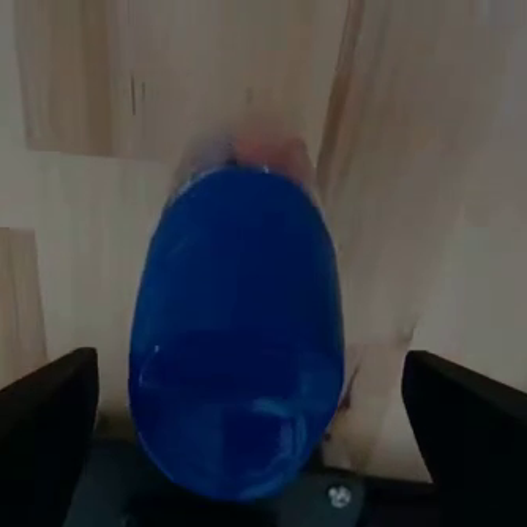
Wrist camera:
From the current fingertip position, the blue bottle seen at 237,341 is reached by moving 0.006 m left, 0.019 m up and 0.022 m back.
